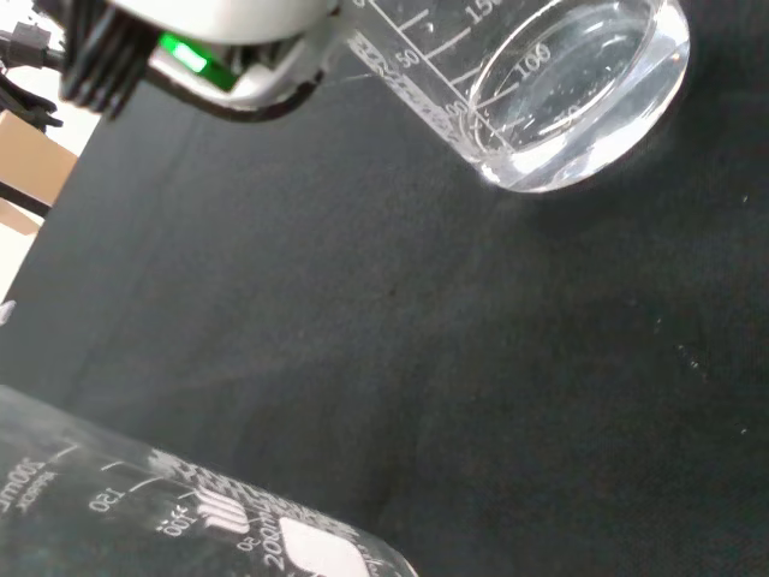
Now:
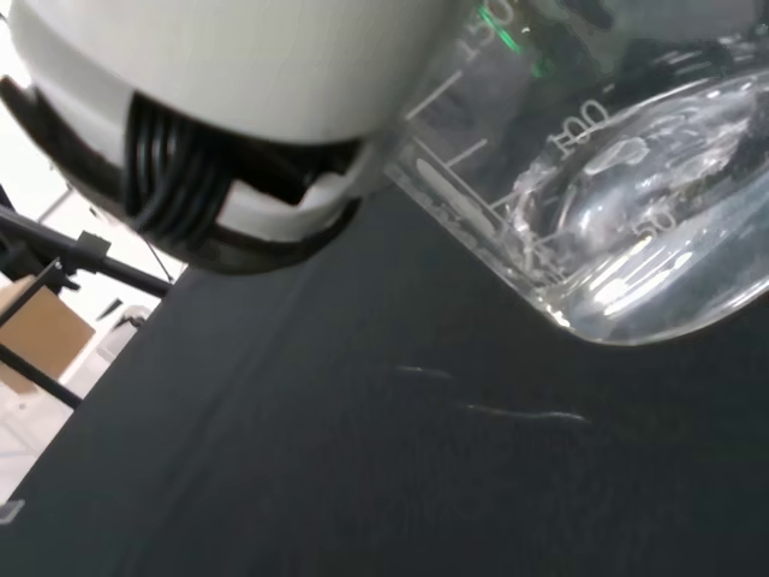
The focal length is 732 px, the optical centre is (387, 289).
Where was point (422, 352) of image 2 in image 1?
hidden
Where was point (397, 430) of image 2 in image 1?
[345, 140]
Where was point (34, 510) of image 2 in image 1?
[24, 307]
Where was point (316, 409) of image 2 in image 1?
[267, 144]
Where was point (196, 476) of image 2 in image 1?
[161, 236]
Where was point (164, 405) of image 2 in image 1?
[127, 183]
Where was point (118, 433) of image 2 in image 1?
[89, 219]
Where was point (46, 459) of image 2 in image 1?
[29, 259]
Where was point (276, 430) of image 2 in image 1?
[231, 174]
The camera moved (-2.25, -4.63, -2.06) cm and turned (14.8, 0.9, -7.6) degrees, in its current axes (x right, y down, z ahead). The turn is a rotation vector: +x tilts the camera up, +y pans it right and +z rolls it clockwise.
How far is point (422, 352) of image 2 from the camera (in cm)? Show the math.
Match in image 1: hidden, so can't triangulate
Depth by eye ~ 34.9 cm
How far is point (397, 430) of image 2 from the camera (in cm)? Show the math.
Match in image 1: (345, 140)
Lens distortion: small
Corrected for the turn = (345, 140) rotated by (-14.8, -0.9, 7.6) degrees = (342, 326)
Disparity in y = 326 - 430 = -104 px
Pixels from centre = 326 - 289 = 37 px
Depth = (focal length * move down - pixels from centre * move ahead) / disparity = (732 * (-4.63) - 37 * (-2.06)) / (-104) = (-3389.16 - (-76.22)) / (-104) = -3312.94 / (-104) = 31.9 cm
